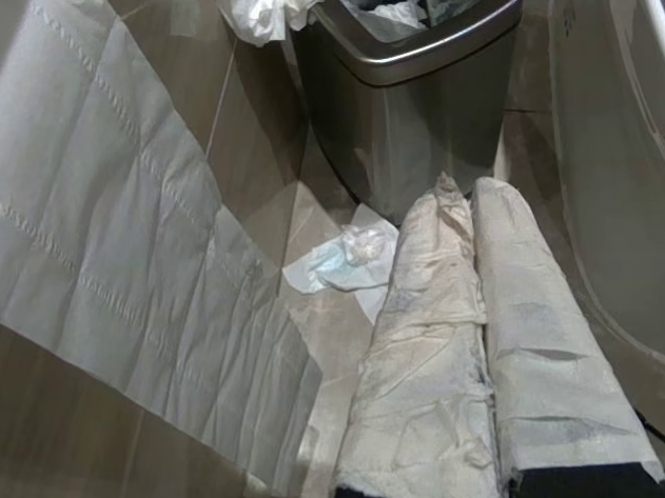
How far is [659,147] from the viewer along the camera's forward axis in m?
0.422

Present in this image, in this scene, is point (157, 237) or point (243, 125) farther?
point (243, 125)

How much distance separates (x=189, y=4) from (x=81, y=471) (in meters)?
0.319

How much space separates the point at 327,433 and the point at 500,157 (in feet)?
1.311

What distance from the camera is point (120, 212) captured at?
22.9cm

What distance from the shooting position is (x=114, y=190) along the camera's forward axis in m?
0.223

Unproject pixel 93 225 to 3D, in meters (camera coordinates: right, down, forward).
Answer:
(-0.071, -0.007, 0.212)

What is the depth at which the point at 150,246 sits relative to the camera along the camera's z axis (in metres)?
0.251

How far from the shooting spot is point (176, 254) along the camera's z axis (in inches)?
10.84

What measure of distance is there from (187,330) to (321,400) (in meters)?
0.453

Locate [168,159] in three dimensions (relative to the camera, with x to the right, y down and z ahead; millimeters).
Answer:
(-59, -33, 258)

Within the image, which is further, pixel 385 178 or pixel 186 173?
pixel 385 178

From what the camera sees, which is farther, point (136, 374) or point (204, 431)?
point (204, 431)

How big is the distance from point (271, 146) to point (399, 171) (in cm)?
13.9

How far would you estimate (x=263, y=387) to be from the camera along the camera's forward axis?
415 millimetres

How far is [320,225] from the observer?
2.712ft

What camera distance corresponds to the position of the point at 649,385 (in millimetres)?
680
